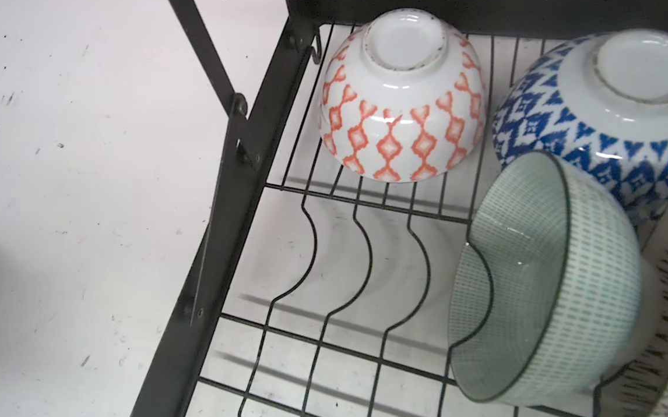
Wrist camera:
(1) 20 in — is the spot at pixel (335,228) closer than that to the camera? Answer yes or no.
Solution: Yes.
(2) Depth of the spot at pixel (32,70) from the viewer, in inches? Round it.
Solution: 15 in.
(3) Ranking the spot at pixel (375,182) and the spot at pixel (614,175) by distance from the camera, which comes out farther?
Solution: The spot at pixel (375,182).
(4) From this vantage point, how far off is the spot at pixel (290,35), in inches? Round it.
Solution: 11 in.
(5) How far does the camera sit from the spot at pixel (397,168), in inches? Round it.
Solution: 10 in.
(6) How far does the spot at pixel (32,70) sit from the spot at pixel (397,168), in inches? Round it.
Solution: 16 in.
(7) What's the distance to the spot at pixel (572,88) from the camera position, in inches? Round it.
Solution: 9 in.
